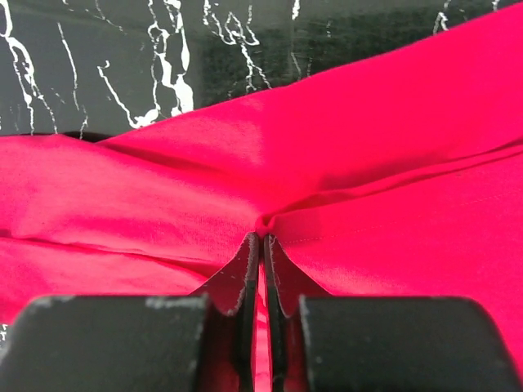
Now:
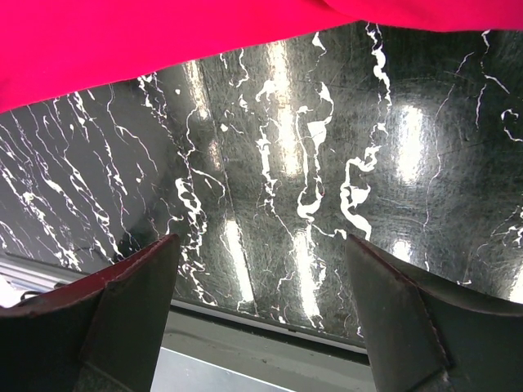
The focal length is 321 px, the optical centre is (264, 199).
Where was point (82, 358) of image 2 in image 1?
on the gripper
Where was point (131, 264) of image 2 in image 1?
on the gripper
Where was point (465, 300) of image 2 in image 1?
on the gripper
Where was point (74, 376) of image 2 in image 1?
on the gripper
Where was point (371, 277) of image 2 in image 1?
on the gripper
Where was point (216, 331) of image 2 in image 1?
out of view
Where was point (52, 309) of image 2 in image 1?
on the gripper
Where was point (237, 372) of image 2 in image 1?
out of view
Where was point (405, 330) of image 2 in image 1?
on the gripper
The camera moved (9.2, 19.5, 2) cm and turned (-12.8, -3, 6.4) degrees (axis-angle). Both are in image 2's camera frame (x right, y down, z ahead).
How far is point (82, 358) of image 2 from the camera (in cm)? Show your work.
Same point in image 1: it moves with the camera, so can't triangulate
Depth by eye ≈ 7.1 cm
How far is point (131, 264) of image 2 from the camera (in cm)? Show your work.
Same point in image 1: it moves with the camera, so can't triangulate
Depth by eye ≈ 10.5 cm
